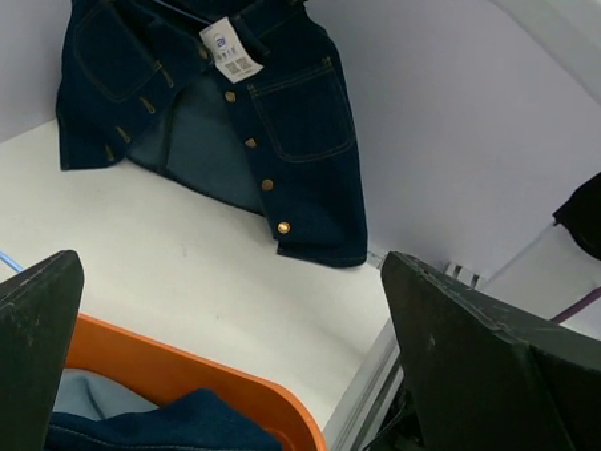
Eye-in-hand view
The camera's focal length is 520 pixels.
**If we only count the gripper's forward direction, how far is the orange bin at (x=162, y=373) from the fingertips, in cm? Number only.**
10.2

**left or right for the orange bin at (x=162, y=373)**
left

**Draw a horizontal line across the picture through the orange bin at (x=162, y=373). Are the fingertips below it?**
no

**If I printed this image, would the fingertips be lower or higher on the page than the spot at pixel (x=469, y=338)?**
higher

